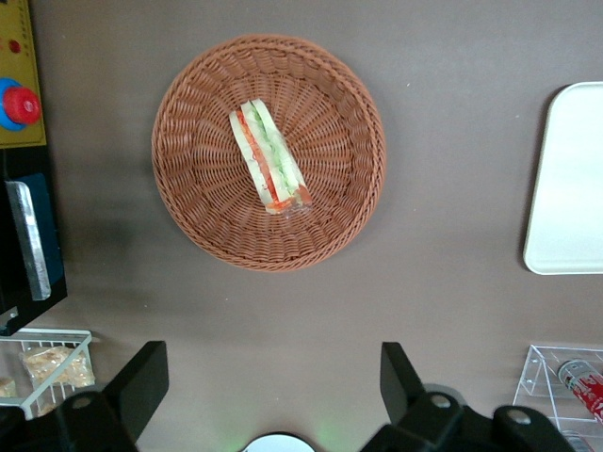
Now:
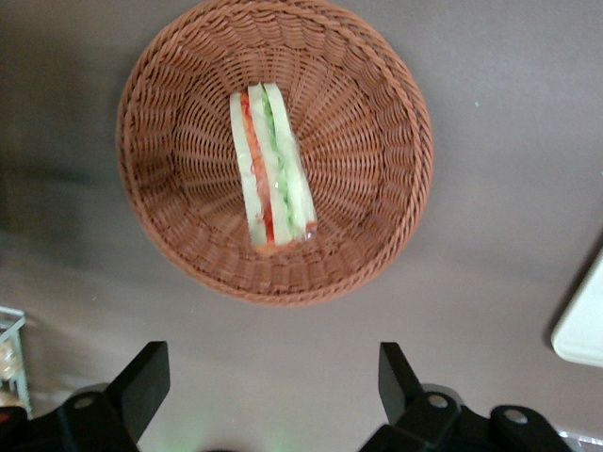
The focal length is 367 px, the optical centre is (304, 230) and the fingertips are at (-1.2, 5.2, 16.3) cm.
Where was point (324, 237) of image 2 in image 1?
[319, 210]
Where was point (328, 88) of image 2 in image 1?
[297, 95]
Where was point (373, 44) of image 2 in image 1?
[320, 56]
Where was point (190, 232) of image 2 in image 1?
[216, 226]
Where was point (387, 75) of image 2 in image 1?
[335, 74]
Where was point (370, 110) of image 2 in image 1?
[331, 105]
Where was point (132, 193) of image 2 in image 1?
[169, 200]
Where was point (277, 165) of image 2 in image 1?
[271, 150]
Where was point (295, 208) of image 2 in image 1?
[289, 174]
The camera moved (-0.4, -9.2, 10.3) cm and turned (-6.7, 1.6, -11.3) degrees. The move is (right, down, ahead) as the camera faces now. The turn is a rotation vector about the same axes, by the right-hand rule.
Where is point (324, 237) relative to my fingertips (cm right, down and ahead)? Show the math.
Same point in image 1: (319, 210)
Lens distortion: small
Without the rotation = (319, 210) rotated by (6.7, -1.6, 11.3) degrees = (317, 169)
Parallax in y = 169 - 237 = -68 px
Pixels from centre = 169 - 230 = -61 px
Depth = (focal length * move down - pixels from centre * move ahead) / parallax = (367 * (-9.2) - (-61) * 10.3) / (-68) = (-3376.4 - (-628.3)) / (-68) = -2748.1 / (-68) = 40.4 cm
Right of the camera = (x - centre x) * depth / focal length = (324 - 304) * 40.4 / 367 = 2.2 cm
Down from the camera = (y - centre y) * depth / focal length = (237 - 230) * 40.4 / 367 = 0.8 cm
Offset = (right, down, depth) - fingertips = (2.2, 0.8, 40.4) - (-1.2, 5.2, 16.3) = (3.4, -4.4, 24.1) cm
Would the fingertips close on that exact spot? no
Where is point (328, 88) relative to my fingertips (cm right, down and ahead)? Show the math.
Same point in image 1: (297, 95)
Lens distortion: small
Without the rotation = (297, 95) rotated by (6.7, -1.6, 11.3) degrees = (319, 44)
Parallax in y = 44 - 88 = -44 px
Pixels from centre = 44 - 230 = -186 px
Depth = (focal length * move down - pixels from centre * move ahead) / parallax = (367 * (-9.2) - (-186) * 10.3) / (-44) = (-3376.4 - (-1915.8)) / (-44) = -1460.6 / (-44) = 33.2 cm
Right of the camera = (x - centre x) * depth / focal length = (328 - 304) * 33.2 / 367 = 2.2 cm
Down from the camera = (y - centre y) * depth / focal length = (88 - 230) * 33.2 / 367 = -12.8 cm
Offset = (right, down, depth) - fingertips = (2.2, -12.8, 33.2) - (-1.2, 5.2, 16.3) = (3.4, -18.0, 16.9) cm
Would the fingertips close on that exact spot? no
